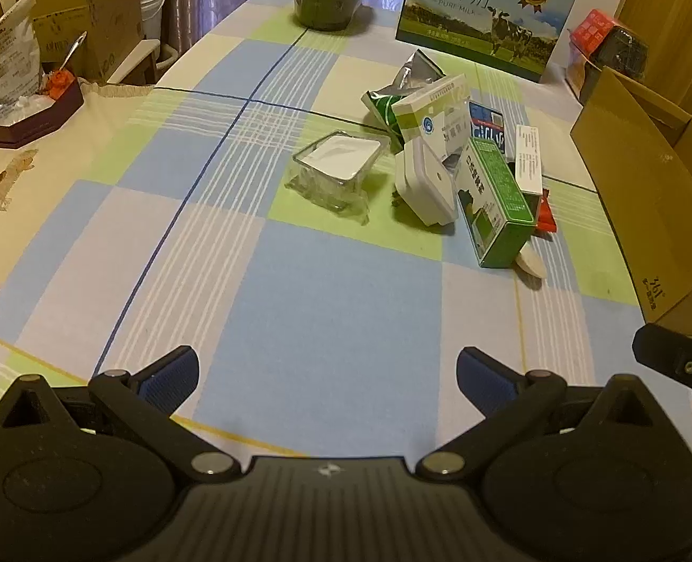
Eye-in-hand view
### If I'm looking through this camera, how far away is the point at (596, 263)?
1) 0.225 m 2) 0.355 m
2)

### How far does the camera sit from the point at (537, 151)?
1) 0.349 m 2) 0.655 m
1)

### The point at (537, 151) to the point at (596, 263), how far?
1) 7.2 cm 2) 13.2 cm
2)

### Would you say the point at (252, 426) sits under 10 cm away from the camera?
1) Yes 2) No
2)

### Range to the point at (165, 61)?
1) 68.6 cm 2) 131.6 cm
2)

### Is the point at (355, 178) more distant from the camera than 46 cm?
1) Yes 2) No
2)

